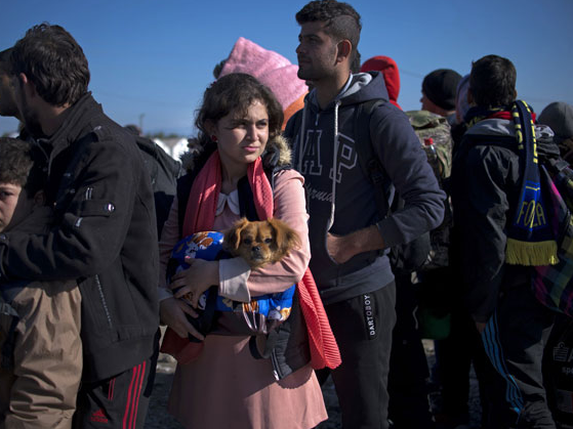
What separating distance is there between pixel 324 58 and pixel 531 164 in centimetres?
131

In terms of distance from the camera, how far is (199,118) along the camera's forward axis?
2.46m

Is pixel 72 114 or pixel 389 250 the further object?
pixel 389 250

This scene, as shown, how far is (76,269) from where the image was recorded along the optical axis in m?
1.85

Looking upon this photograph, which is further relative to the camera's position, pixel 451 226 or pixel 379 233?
pixel 451 226

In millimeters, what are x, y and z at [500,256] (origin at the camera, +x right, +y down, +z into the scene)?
(1204, 236, 2918)

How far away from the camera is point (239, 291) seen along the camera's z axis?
206cm

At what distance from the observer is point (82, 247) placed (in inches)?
72.1

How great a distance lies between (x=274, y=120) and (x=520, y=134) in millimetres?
1532

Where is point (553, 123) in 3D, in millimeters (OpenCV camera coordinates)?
(2003, -685, 3900)

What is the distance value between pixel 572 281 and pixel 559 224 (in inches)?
12.6

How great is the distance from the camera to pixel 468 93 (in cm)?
397

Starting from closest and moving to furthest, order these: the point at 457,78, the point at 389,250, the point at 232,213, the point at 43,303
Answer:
1. the point at 43,303
2. the point at 232,213
3. the point at 389,250
4. the point at 457,78

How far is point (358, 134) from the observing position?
2.65m

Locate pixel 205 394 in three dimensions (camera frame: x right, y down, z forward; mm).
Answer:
(-352, 785, 2265)

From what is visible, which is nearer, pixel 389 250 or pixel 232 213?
pixel 232 213

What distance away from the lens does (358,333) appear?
2610 millimetres

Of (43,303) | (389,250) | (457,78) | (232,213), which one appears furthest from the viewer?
(457,78)

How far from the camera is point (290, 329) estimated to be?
2264 mm

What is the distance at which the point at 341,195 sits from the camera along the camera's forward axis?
268cm

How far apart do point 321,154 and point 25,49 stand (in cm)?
144

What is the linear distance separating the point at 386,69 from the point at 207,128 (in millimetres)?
2142

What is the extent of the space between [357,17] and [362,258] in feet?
4.38
